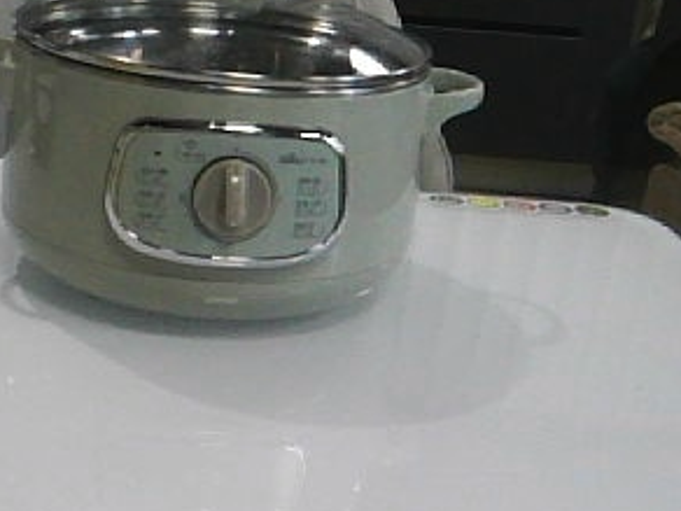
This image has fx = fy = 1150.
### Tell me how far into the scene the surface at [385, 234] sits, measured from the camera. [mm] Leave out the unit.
639

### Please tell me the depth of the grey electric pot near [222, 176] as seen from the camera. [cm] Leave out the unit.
56.2

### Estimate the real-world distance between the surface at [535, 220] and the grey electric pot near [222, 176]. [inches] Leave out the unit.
15.0

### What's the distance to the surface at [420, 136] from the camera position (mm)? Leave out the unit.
654

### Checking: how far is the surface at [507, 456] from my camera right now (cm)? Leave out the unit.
53.9

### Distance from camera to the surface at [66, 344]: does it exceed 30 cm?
yes

